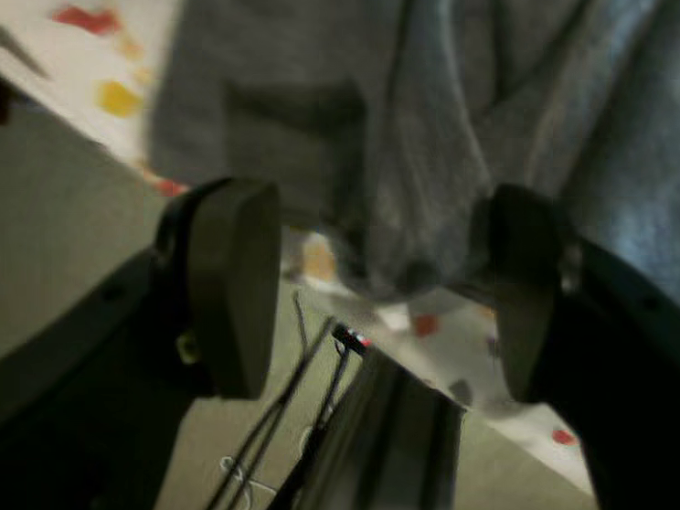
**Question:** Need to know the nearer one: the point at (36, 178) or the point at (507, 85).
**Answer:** The point at (507, 85) is closer.

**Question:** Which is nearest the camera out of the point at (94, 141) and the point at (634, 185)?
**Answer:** The point at (634, 185) is closer to the camera.

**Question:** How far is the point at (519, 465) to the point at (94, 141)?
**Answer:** approx 38in

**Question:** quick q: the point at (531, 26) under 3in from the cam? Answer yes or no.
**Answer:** No

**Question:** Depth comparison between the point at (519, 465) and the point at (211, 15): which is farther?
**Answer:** The point at (519, 465), I'd say.

